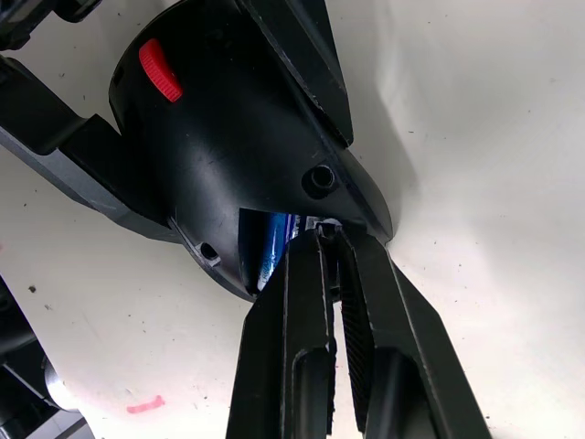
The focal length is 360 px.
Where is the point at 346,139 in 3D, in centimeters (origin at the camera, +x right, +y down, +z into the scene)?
(1.4, -2.0, 9.2)

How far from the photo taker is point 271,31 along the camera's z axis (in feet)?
0.262

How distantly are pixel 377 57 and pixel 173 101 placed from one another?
0.198ft

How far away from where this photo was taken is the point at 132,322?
0.150 m

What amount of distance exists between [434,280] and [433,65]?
6.8 cm

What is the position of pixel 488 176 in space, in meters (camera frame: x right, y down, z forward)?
(0.060, -0.012, 0.108)

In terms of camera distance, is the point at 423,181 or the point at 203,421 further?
the point at 203,421

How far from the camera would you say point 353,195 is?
0.091 meters

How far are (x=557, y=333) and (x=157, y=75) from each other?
14.6 cm

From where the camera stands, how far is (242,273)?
10.3 cm

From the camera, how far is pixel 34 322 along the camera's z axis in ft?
0.526

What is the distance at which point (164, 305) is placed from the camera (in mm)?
144

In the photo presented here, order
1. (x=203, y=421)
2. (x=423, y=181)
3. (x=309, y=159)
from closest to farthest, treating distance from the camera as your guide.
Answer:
(x=309, y=159) → (x=423, y=181) → (x=203, y=421)

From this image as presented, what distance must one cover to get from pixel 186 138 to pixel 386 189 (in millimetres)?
63

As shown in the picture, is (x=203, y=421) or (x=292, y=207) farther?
(x=203, y=421)

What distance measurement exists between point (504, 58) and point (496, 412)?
4.70 inches

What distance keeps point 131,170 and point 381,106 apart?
0.077m

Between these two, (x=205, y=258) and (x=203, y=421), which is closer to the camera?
(x=205, y=258)

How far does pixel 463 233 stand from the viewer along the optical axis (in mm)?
114

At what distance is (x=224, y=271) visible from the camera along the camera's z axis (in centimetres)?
10.6

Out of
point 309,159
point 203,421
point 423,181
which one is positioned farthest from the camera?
point 203,421

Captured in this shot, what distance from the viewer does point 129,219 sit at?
0.332ft

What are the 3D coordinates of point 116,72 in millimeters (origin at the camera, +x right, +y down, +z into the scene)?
(-54, -44, 109)
